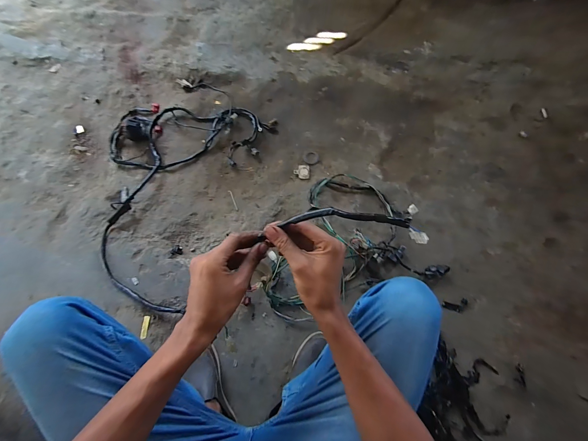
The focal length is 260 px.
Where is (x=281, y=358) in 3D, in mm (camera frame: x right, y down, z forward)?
(-35, 375, 717)

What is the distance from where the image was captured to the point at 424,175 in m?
0.920

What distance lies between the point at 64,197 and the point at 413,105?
126.2 centimetres

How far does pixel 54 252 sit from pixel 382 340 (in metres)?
0.946

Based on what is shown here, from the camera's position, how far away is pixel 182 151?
926 mm

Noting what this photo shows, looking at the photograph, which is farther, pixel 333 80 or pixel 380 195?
pixel 333 80

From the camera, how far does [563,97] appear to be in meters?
1.061

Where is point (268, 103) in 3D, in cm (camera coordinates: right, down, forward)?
(-9.7, -44.1, 98.9)

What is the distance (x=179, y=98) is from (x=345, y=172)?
682mm

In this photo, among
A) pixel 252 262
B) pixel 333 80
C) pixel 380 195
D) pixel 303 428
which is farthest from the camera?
pixel 333 80

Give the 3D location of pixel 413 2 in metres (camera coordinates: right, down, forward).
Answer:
(0.514, -0.942, 1.133)

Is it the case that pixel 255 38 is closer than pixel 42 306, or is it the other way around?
pixel 42 306

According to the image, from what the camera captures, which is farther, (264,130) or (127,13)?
(127,13)

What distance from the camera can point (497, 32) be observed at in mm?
1176

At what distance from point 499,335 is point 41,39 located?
1894 millimetres

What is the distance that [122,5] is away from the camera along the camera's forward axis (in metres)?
1.117

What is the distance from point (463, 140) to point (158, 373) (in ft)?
3.683

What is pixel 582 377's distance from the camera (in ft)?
2.372

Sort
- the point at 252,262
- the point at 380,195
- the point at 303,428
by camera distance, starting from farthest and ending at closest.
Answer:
the point at 380,195
the point at 303,428
the point at 252,262

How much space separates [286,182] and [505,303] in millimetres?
777

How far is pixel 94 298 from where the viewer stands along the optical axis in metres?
0.759

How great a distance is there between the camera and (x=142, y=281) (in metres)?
0.768

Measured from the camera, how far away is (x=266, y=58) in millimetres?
1038
